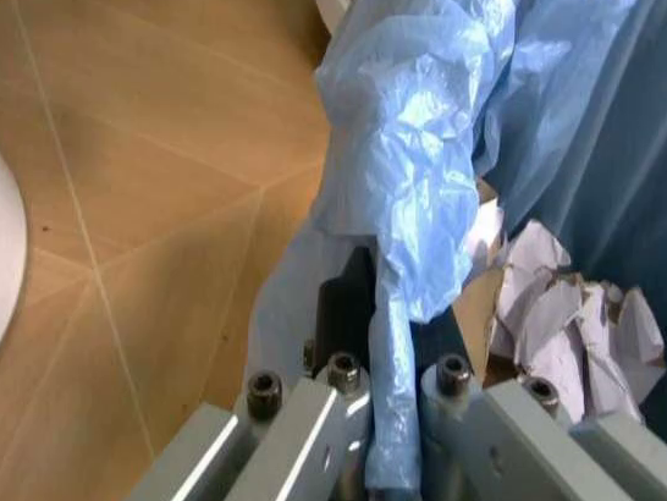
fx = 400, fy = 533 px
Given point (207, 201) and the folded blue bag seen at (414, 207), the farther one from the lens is point (207, 201).
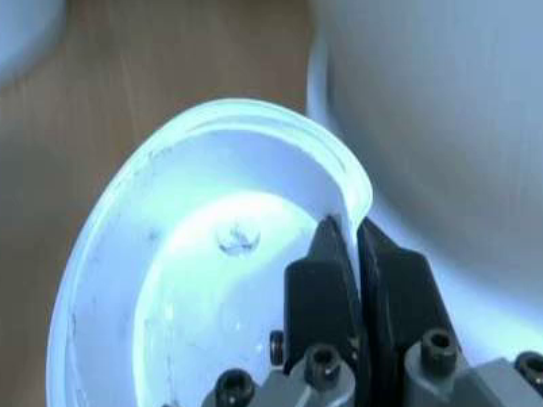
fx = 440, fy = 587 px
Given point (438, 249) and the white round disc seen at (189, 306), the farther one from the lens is point (438, 249).
